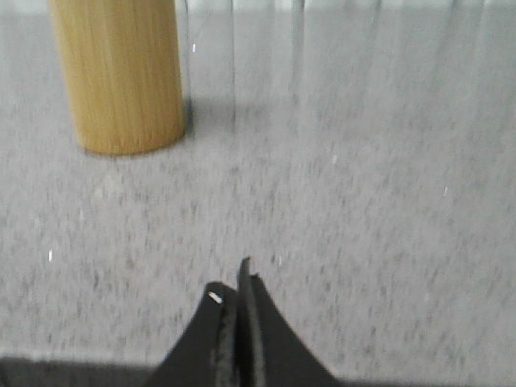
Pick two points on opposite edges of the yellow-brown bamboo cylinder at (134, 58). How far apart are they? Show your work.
Actual span ≈ 7.4 cm
Endpoints: (62, 65), (177, 55)
Span in pixels = √((177 − 62)² + (65 − 55)²) = 115 px
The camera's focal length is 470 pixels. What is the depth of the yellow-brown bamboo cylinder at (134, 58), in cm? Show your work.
Depth = focal length × actual span ÷ span in pixels = 470 × 7.4 ÷ 115 = 30.2 cm
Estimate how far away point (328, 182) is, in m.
0.28
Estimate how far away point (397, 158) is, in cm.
30.6
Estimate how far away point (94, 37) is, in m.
0.28
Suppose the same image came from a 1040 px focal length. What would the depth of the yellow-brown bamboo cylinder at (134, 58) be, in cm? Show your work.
Depth = focal length × actual span ÷ span in pixels = 1040 × 7.4 ÷ 115 = 66.9 cm
